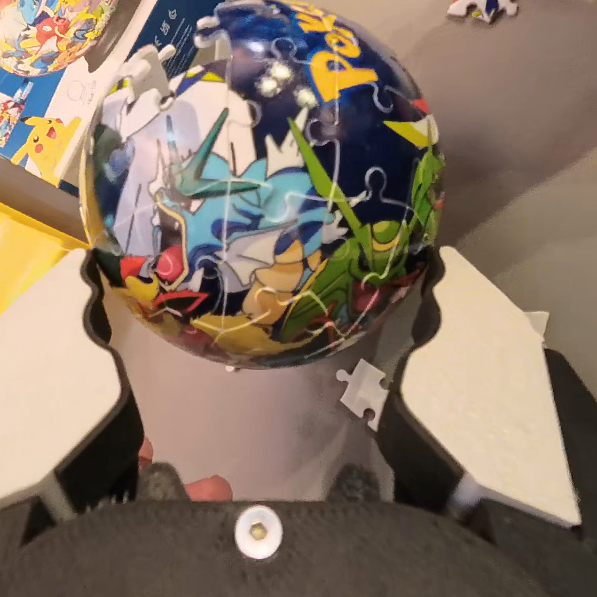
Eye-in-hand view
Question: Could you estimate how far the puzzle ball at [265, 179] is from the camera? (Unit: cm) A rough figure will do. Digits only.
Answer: 8

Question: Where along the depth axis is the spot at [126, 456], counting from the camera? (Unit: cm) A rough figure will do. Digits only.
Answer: 7

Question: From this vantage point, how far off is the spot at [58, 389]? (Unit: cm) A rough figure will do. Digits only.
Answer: 7

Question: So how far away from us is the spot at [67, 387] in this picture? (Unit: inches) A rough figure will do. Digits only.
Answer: 3

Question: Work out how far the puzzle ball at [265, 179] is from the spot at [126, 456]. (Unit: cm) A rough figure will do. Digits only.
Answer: 6

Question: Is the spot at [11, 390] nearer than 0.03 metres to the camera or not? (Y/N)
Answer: N

